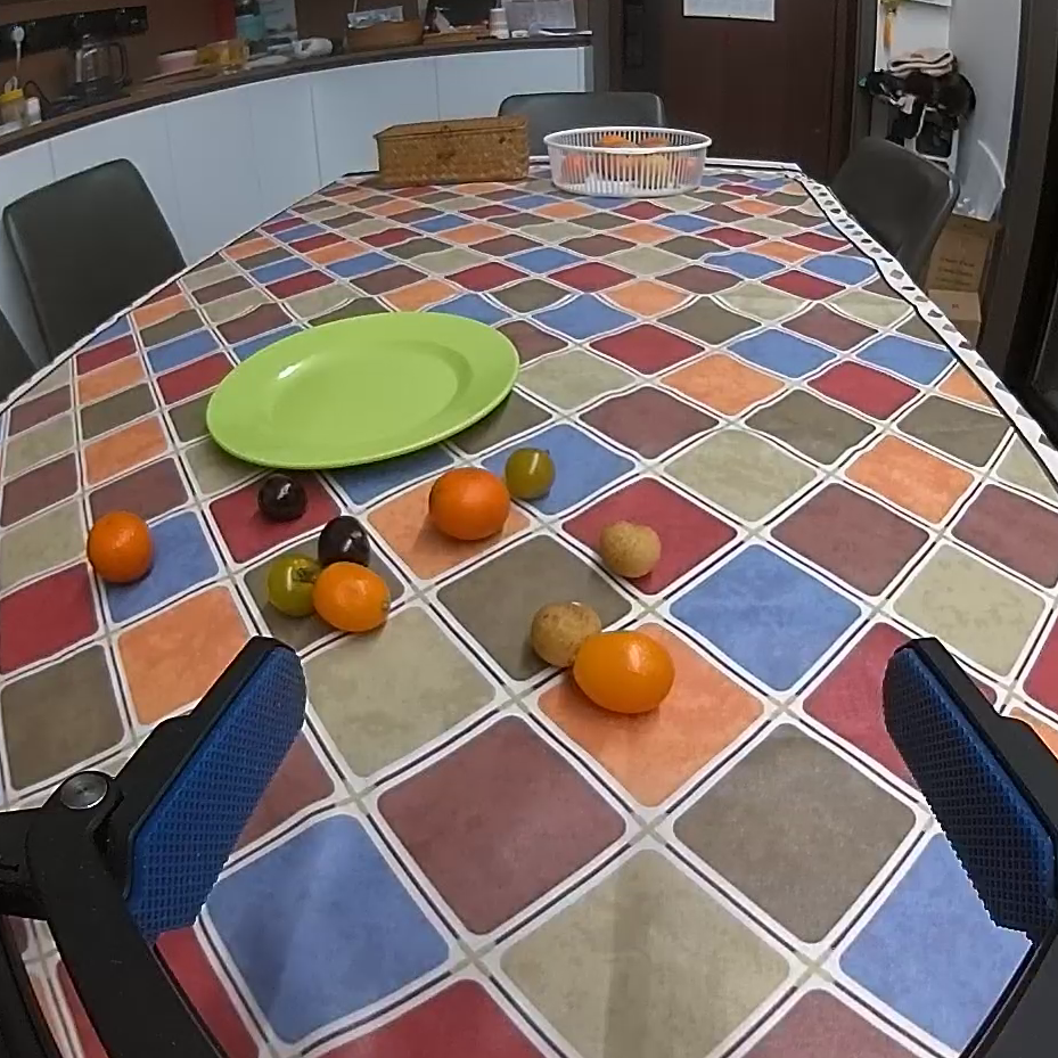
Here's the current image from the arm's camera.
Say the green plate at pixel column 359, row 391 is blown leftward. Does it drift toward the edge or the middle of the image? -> the edge
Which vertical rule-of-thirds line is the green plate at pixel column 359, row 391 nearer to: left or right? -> left
